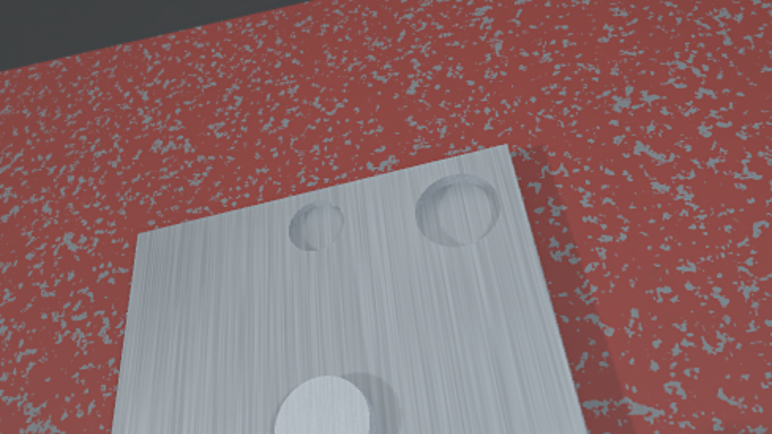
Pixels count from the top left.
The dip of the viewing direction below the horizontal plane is 55 deg.
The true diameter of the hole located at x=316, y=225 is 2 centimetres.
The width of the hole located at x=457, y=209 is 3 centimetres.
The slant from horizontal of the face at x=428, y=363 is 0 deg.
